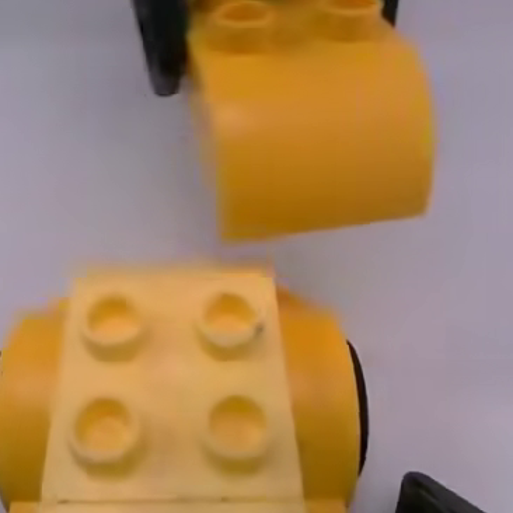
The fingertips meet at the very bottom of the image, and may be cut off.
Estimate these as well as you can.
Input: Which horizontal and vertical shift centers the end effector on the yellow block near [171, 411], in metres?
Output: Left: 0.002 m, then up: 0.027 m
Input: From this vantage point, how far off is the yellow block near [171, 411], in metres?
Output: 0.075 m
